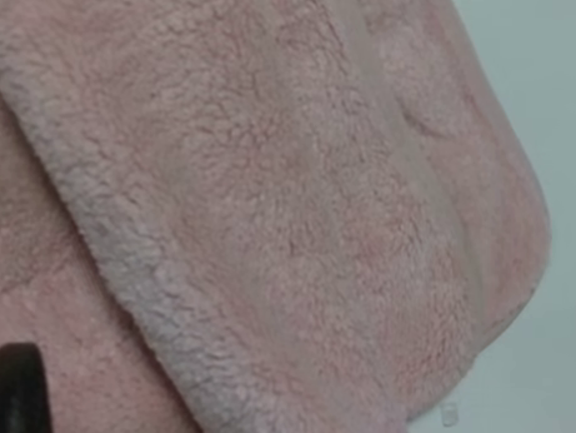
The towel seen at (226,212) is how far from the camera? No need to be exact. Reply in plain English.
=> Maybe 187 mm.
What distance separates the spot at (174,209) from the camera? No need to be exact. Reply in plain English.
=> It's about 176 mm away.
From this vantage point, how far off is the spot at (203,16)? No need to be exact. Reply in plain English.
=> 185 mm from the camera.
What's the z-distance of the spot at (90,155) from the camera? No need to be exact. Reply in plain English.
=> That's 169 mm.
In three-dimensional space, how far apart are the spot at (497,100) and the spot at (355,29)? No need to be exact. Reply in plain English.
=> ~55 mm
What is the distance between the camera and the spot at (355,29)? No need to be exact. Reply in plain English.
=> I'd say 223 mm.
